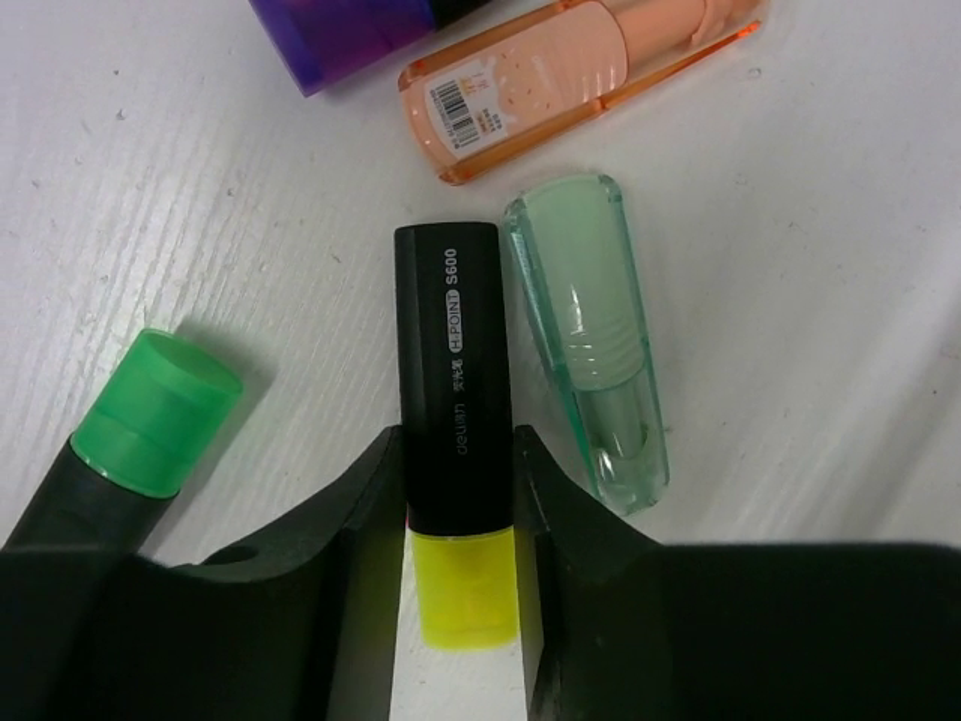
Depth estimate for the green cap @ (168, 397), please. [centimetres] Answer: 13
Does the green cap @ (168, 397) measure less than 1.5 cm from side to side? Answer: No
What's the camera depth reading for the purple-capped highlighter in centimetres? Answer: 12
